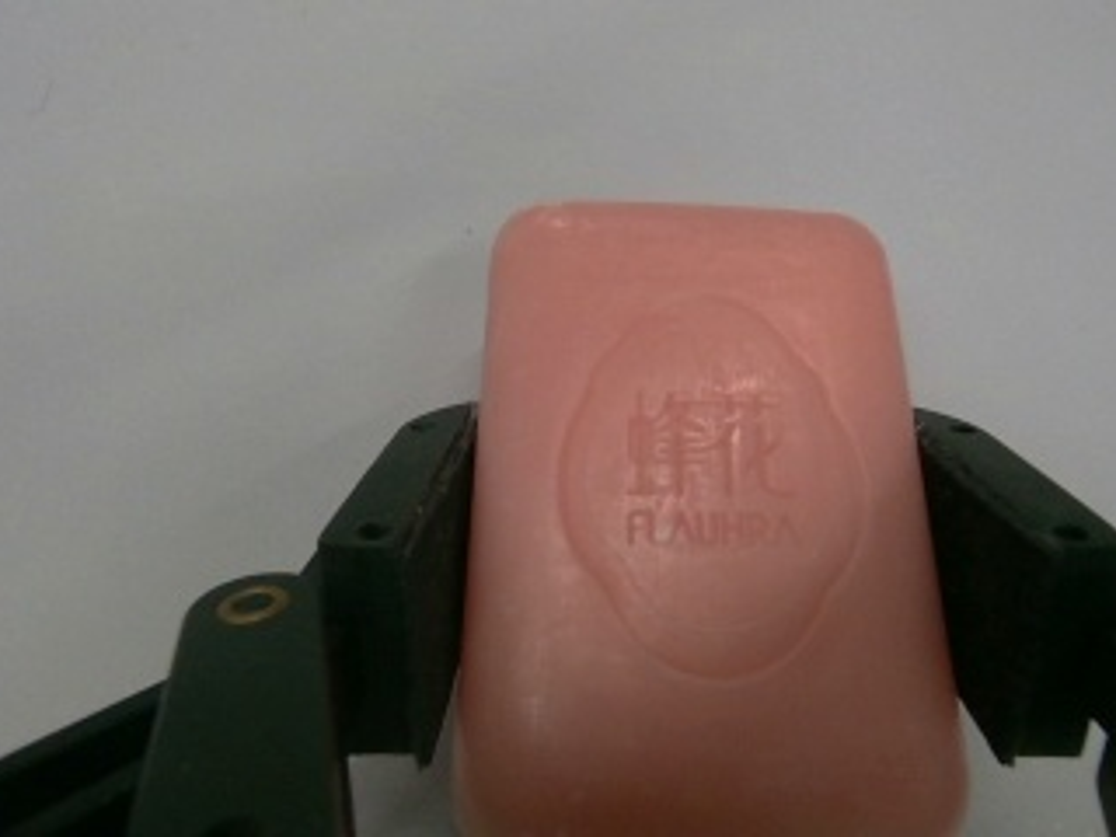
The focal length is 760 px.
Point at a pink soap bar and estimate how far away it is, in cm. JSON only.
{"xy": [709, 678], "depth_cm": 7.3}
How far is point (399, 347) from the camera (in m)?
0.118
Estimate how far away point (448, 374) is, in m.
0.117
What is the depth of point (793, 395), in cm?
8.2
